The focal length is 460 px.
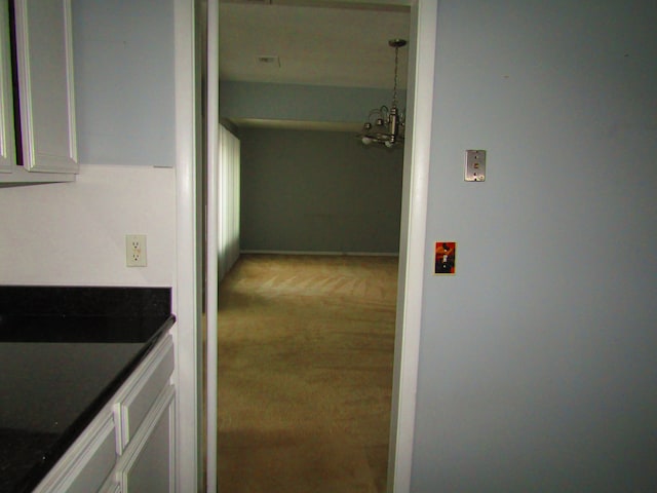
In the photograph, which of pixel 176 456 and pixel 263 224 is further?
pixel 263 224

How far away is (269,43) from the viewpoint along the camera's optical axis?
4012mm

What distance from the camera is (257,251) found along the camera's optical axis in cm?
908

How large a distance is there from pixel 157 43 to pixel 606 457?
7.59ft

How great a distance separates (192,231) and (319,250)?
7.58m

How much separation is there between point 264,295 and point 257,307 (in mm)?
614

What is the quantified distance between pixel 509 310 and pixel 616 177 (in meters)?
0.65

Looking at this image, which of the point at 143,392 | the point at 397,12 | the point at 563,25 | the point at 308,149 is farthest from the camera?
the point at 308,149

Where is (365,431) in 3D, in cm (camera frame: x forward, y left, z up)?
(258, -21, -104)

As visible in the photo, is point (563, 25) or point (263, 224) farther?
point (263, 224)

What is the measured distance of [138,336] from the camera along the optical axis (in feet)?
4.75

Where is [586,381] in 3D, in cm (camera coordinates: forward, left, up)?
(184, -103, -54)

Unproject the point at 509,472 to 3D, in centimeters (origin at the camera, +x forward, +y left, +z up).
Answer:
(185, -73, -91)

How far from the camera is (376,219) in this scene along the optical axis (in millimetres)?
9141

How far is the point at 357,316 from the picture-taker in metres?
4.86

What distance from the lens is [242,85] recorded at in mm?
5648

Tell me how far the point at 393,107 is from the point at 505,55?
2314 millimetres

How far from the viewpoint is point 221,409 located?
2771mm

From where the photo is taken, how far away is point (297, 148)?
8.83 metres

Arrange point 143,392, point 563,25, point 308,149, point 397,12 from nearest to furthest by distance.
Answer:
1. point 143,392
2. point 563,25
3. point 397,12
4. point 308,149

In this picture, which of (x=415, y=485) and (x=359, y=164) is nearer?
(x=415, y=485)

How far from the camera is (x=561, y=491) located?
6.17 ft

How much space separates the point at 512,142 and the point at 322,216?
7.41 meters
